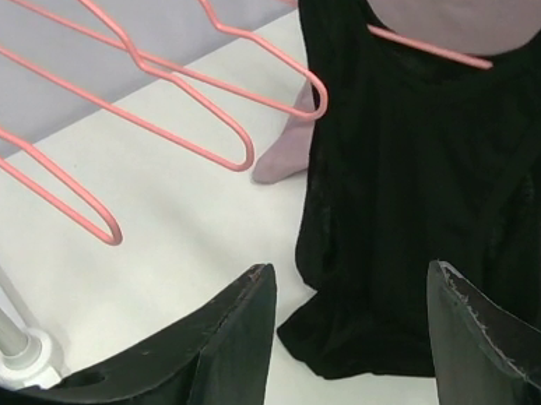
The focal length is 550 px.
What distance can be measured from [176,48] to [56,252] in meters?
0.367

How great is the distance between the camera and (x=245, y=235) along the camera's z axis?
680 mm

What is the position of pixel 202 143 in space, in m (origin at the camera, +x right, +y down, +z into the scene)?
(-0.093, -0.083, 0.782)

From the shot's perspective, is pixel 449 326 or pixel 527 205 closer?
pixel 449 326

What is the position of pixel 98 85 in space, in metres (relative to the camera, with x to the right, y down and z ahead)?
(-0.243, -0.167, 0.823)

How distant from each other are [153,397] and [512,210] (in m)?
0.378

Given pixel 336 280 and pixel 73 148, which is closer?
pixel 336 280

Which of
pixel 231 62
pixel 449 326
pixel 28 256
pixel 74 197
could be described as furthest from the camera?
pixel 231 62

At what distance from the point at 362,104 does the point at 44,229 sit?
1.522 feet

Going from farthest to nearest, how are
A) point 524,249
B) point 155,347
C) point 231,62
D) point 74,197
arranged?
point 231,62 > point 74,197 > point 524,249 > point 155,347

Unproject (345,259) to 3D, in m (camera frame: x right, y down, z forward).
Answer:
(0.073, 0.054, 0.518)

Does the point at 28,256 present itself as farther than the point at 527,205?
Yes

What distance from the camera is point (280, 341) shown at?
58.6 centimetres

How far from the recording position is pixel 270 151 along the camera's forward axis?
0.730m

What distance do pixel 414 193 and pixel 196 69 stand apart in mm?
549

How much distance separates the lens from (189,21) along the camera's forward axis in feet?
2.805

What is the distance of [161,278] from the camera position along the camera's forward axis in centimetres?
65.0

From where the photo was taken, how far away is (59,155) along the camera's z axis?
786 mm

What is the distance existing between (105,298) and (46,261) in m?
0.093

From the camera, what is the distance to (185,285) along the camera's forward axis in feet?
2.107

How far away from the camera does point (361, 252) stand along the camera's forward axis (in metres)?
0.505

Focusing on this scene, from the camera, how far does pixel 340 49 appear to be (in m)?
0.403

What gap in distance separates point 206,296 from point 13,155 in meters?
0.361
